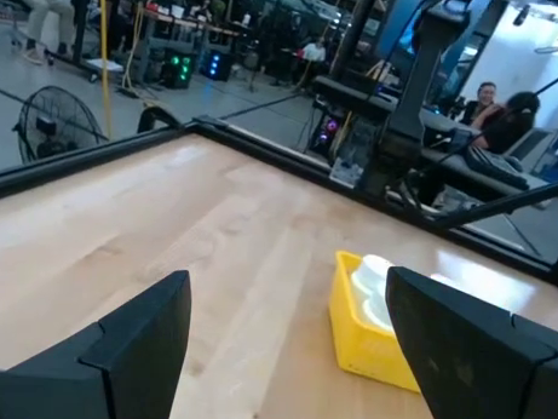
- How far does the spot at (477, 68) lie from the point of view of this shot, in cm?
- 313 cm
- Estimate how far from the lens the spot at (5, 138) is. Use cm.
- 208 cm
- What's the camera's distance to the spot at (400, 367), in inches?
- 13 in
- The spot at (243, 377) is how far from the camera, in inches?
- 11 in
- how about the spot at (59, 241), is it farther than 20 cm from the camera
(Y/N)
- Y
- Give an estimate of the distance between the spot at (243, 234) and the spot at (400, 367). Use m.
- 0.24 m
